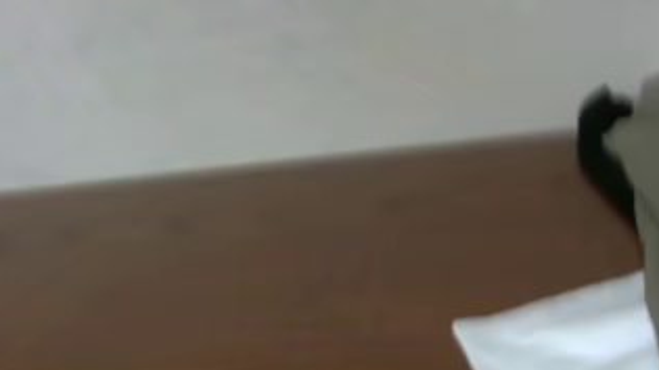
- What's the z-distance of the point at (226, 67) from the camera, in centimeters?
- About 64.4 centimeters from the camera.
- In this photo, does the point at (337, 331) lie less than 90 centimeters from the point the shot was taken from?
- Yes
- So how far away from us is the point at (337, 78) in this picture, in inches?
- It's about 24.3 inches away.
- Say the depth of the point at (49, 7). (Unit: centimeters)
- Around 66.4 centimeters.
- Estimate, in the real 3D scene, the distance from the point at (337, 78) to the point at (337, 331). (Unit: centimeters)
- approx 27.4 centimeters
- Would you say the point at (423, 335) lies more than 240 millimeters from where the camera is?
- Yes
